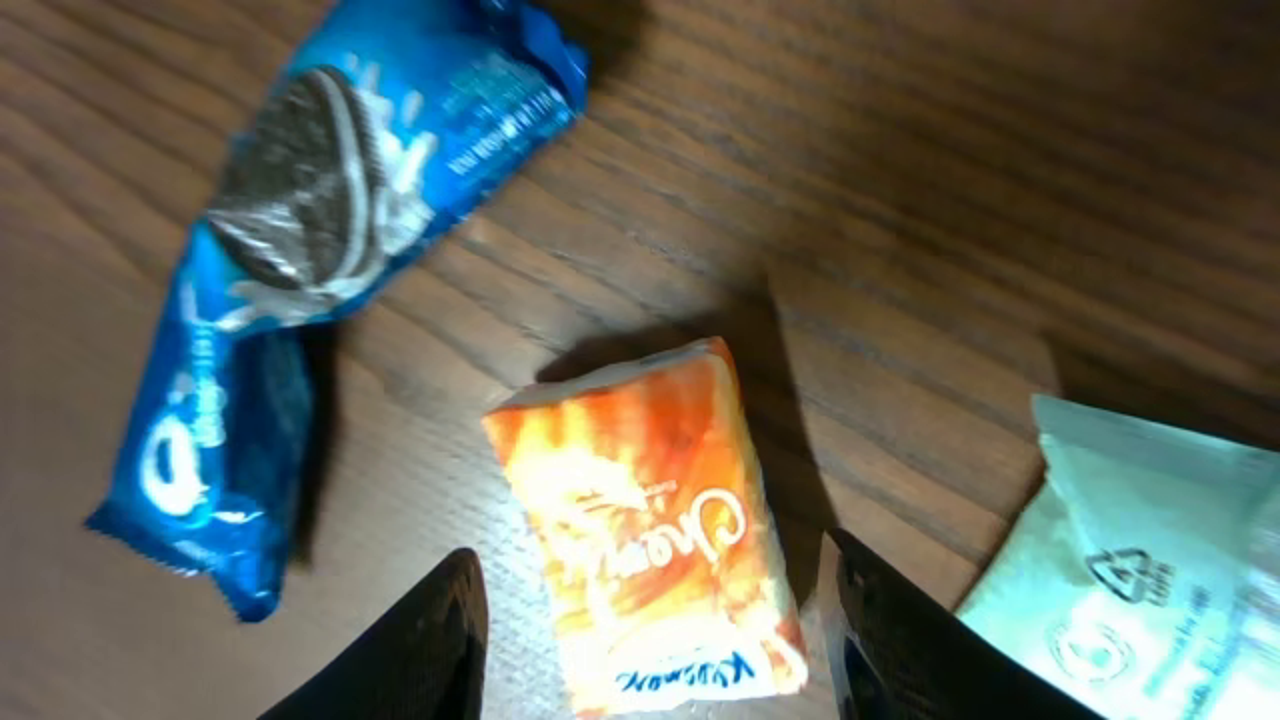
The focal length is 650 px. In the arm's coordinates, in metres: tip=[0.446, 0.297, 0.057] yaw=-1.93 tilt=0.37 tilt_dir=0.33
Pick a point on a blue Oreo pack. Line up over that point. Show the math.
Blue Oreo pack: pixel (429, 89)
Spot straight below the gripper: (675, 512)
Error right in the picture ≈ -0.048 m
Error up in the picture ≈ 0.081 m
Picture right, in the arm's axes = (cos(yaw), sin(yaw)) = (cos(-1.93), sin(-1.93)) = (-0.352, -0.936)
Picture up, in the arm's axes = (-sin(yaw), cos(yaw)) = (0.936, -0.352)
Move = error right · picture right + error up · picture up = -0.048 · (-0.352, -0.936) + 0.081 · (0.936, -0.352) = (0.093, 0.016) m
New position = tip + move = (0.446, 0.297) + (0.093, 0.016) = (0.539, 0.313) m
Length of the move = √(0.093² + 0.016²) = 0.094 m
Lined up before the move (within 0.02 m)? 0.094 ≥ 0.02, so no
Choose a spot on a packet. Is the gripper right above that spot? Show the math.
Packet: pixel (625, 449)
Spot straight below the gripper: (675, 512)
Error right in the picture ≈ -0.010 m
Error up in the picture ≈ 0.012 m
Picture right, in the arm's axes = (cos(yaw), sin(yaw)) = (cos(-1.93), sin(-1.93)) = (-0.352, -0.936)
Picture up, in the arm's axes = (-sin(yaw), cos(yaw)) = (0.936, -0.352)
Move = error right · picture right + error up · picture up = -0.010 · (-0.352, -0.936) + 0.012 · (0.936, -0.352) = (0.015, 0.005) m
New position = tip + move = (0.446, 0.297) + (0.015, 0.005) = (0.461, 0.302) m
Length of the move = √(0.015² + 0.005²) = 0.016 m
Lined up (within 0.02 m)? 0.016 < 0.02, so yes
